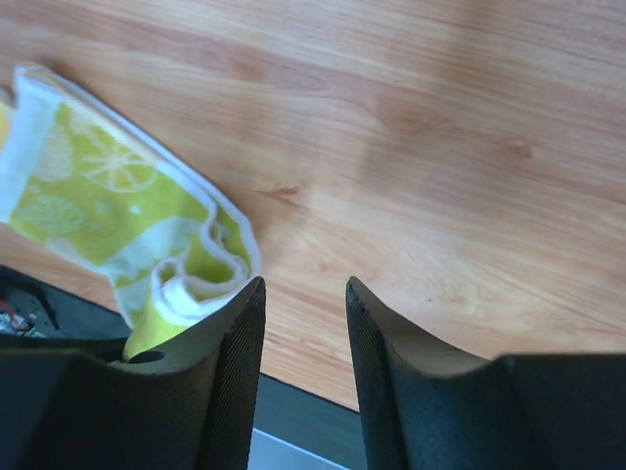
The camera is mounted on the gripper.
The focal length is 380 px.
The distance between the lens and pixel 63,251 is 27 cm.
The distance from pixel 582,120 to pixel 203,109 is 16 cm.
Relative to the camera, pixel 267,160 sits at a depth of 19 cm.
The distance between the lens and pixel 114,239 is 26 cm.
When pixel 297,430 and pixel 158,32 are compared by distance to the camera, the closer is pixel 158,32.
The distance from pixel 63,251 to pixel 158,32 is 19 cm.
